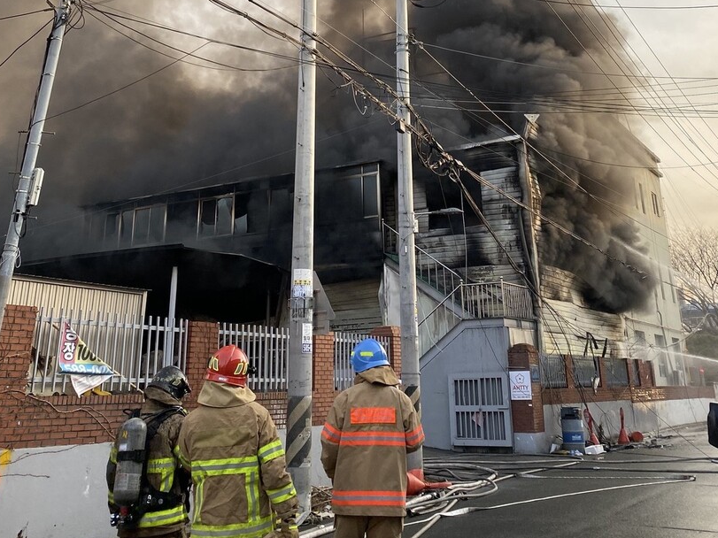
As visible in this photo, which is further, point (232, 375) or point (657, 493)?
point (657, 493)

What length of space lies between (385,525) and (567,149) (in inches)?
820

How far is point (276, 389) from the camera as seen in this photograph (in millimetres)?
8098

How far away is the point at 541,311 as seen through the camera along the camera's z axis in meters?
18.1

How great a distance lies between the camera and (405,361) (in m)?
8.79

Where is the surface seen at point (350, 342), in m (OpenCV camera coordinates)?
(-0.14, 1.17, 9.44)

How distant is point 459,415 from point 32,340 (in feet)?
34.4

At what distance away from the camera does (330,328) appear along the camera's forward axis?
19.2 meters

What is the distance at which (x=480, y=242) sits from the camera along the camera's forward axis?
63.2 feet

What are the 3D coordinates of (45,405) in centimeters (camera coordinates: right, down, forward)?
(-294, 128, 561)

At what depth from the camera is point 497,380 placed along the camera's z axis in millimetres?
13794

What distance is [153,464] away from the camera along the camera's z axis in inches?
130

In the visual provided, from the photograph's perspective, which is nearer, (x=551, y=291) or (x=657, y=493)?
(x=657, y=493)

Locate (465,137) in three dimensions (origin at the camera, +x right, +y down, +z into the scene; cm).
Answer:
(376, -465, 2072)

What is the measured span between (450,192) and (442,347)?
6889 millimetres

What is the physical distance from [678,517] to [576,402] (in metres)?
8.98

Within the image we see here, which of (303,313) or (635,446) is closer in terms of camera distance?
(303,313)

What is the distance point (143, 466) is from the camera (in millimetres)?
3270

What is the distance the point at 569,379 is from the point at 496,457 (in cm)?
388

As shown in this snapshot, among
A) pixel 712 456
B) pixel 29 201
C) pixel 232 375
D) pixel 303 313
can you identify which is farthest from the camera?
pixel 712 456

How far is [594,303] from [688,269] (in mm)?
15705

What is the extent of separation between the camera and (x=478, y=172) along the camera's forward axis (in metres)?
19.9

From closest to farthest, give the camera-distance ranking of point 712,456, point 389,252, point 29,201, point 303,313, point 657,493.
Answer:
point 29,201
point 303,313
point 657,493
point 712,456
point 389,252
